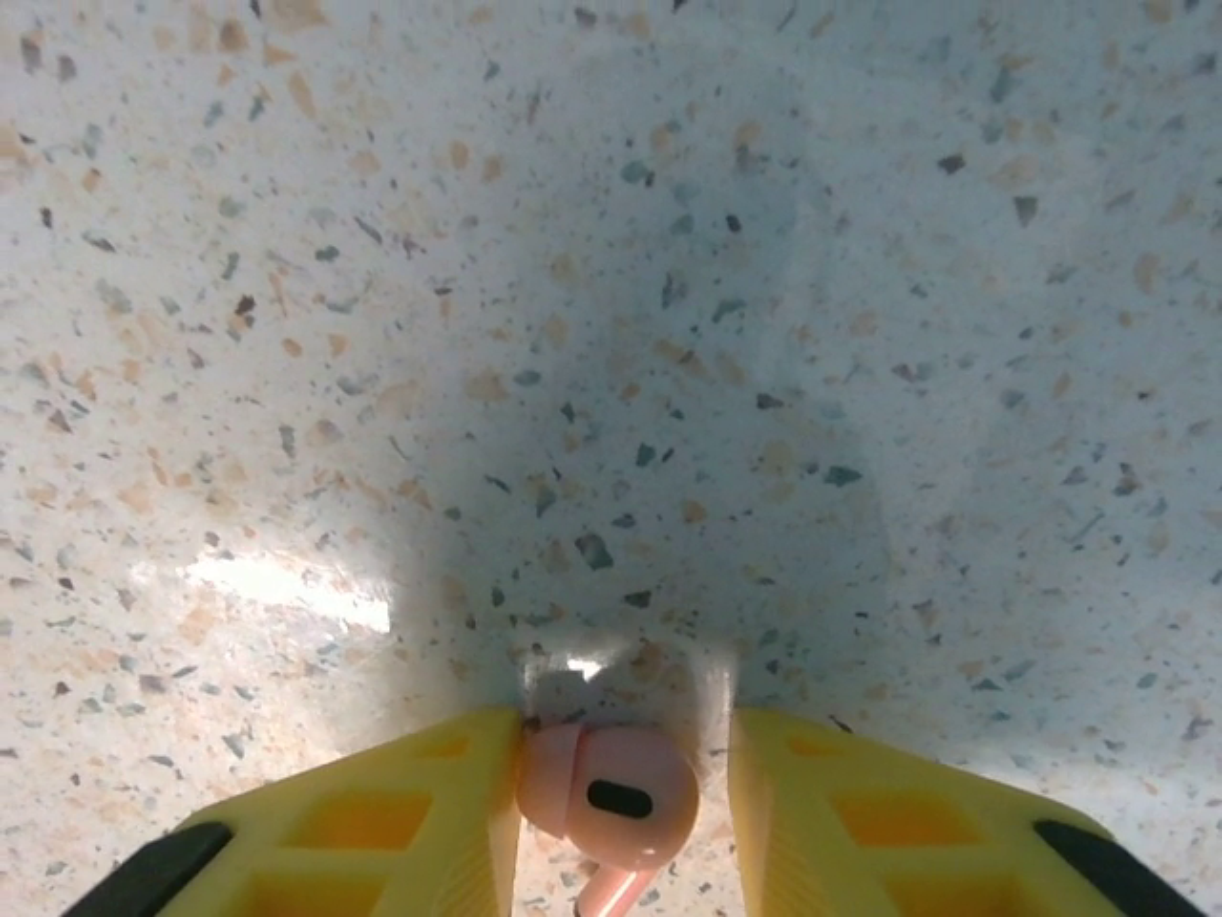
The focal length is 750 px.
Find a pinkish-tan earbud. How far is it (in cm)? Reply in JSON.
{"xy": [613, 788], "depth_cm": 8.3}
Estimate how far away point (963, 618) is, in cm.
8.6
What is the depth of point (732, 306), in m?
0.075
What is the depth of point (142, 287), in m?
0.076
